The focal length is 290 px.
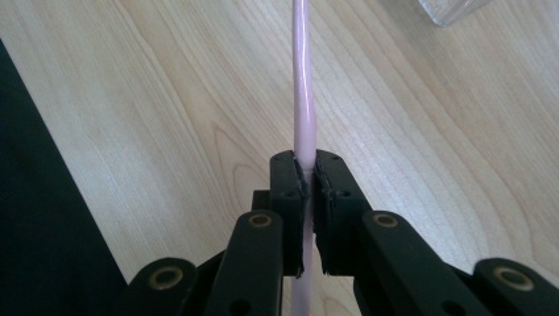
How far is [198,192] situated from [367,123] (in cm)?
11.9

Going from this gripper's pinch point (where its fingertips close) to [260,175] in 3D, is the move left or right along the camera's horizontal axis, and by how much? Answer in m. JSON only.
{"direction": "left", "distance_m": 0.021}

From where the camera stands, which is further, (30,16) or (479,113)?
(30,16)

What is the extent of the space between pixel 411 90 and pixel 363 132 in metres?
0.04

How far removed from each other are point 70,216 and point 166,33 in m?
0.14

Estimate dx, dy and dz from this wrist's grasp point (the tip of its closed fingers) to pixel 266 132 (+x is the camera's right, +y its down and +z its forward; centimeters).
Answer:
(-1.7, -2.3, 7.7)

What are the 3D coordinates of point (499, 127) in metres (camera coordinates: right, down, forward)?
(0.140, -0.020, 0.181)

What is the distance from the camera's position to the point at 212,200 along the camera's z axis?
7.34 inches

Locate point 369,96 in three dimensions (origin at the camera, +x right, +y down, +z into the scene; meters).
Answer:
(0.060, -0.040, 0.188)

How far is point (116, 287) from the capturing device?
187mm

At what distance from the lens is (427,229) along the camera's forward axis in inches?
6.99

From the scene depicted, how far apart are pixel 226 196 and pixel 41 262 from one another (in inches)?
5.21

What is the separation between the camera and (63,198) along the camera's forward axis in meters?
0.20

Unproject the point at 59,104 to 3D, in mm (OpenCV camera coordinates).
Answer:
(-154, -37, 199)

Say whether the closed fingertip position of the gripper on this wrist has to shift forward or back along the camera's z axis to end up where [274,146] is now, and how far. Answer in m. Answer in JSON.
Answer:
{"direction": "forward", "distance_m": 0.075}

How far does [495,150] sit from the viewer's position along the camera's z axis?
18.0 centimetres

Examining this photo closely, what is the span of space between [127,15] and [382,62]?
18.2 cm

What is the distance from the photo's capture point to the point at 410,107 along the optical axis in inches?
7.31

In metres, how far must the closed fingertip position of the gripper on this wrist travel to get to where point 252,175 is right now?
0.08

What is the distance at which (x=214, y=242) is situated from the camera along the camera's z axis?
0.603ft

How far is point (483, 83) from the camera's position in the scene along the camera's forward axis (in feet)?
0.61

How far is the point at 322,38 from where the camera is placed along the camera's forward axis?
194 mm

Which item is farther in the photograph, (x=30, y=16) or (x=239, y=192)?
(x=30, y=16)

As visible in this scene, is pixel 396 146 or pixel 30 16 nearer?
pixel 396 146

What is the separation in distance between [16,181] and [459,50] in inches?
12.34
